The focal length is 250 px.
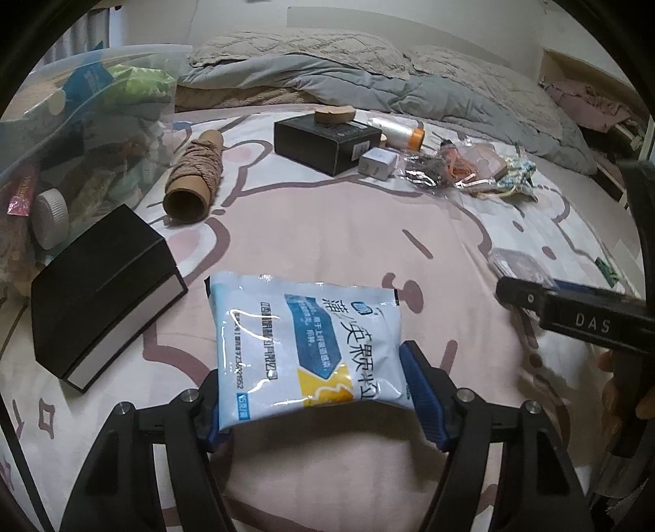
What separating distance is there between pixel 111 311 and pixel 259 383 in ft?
0.34

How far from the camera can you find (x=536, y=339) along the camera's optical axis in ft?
0.44

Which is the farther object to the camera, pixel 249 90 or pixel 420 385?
pixel 249 90

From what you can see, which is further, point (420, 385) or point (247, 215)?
point (247, 215)

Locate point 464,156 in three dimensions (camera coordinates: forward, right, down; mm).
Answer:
(295, 205, -183)

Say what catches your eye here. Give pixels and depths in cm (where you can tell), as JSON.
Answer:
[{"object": "black box", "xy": [102, 295]}, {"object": "clear storage bin", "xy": [62, 135]}, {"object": "cardboard tube", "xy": [197, 181], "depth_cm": 19.6}, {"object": "grey duvet", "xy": [369, 86], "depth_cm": 53.1}, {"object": "white charger", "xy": [379, 164], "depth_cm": 25.6}]

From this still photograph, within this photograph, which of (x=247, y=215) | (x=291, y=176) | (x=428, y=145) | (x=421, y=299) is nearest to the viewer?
(x=421, y=299)

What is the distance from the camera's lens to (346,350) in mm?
89

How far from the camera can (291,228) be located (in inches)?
7.65

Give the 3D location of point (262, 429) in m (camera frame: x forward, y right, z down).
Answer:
(0.102, -0.030, 0.070)

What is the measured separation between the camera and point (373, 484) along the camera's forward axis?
8.5 centimetres

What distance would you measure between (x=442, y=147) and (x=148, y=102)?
0.45 metres

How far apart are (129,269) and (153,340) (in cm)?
4.7

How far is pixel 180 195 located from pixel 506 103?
1.01 m

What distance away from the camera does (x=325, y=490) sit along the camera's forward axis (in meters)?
0.08

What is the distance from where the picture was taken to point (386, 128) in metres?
0.32

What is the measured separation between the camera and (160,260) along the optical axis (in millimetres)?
125

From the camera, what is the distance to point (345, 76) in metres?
0.52
